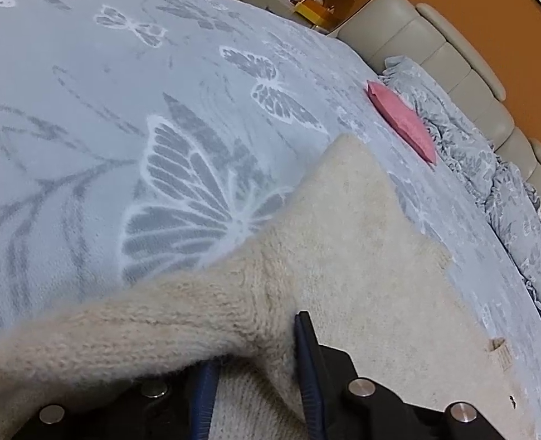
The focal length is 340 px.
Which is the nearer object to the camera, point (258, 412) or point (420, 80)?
point (258, 412)

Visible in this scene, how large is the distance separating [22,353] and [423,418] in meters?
0.098

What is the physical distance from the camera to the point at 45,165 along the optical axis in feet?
0.353

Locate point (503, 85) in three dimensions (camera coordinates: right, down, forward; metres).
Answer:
(1.253, -0.729, 1.414)

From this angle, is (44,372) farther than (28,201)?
No

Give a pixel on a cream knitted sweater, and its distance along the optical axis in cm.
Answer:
(368, 264), 19.5 cm

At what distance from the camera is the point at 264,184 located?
198 millimetres

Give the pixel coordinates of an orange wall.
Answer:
(507, 41)

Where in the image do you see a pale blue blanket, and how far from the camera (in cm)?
[5,124], 10.3 cm

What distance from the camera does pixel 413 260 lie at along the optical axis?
9.62 inches

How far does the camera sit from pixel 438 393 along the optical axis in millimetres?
182

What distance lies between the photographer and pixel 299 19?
58.05 inches

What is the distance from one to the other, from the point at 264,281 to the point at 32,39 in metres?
0.182

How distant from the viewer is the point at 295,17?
58.07 inches

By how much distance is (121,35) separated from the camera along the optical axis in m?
0.195

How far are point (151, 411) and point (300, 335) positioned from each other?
5.5 centimetres

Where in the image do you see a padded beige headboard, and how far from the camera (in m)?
(450, 57), 1.333 m

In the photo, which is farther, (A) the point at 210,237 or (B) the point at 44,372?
(A) the point at 210,237

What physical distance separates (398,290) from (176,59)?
220mm

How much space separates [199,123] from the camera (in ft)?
0.626

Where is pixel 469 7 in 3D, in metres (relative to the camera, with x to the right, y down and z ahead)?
(1.107, -1.178, 1.374)
